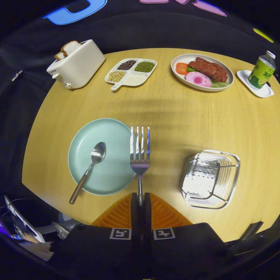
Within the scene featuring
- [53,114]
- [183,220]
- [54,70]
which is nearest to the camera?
[183,220]

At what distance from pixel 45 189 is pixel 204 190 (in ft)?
1.601

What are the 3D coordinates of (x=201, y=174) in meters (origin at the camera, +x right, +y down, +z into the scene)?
(0.126, 0.079, 0.232)

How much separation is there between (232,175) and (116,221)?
262mm

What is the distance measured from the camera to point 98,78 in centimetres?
42.0

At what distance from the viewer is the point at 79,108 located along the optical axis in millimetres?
381

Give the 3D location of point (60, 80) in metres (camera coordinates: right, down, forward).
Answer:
(-0.286, -0.253, 0.346)

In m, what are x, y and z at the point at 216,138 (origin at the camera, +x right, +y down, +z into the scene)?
(0.173, -0.005, 0.254)

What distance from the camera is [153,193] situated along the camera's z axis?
251mm

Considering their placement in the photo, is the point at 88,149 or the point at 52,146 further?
the point at 52,146

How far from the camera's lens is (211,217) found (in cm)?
19.9

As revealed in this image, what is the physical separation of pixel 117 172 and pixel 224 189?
0.812ft

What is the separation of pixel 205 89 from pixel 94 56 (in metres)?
0.430

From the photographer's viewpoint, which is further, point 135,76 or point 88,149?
point 135,76

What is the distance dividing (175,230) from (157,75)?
0.427m

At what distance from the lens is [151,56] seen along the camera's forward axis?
15.85 inches

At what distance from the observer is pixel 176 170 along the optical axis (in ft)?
0.837

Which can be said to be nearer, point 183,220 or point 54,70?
point 183,220

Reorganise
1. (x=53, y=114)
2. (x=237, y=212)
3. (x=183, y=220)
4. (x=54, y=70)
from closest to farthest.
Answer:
(x=183, y=220) → (x=237, y=212) → (x=54, y=70) → (x=53, y=114)

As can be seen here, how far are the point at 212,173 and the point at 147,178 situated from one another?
141 mm

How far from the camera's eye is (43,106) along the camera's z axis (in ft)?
1.520

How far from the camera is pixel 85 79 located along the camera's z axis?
1.292ft

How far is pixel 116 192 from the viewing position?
244 mm
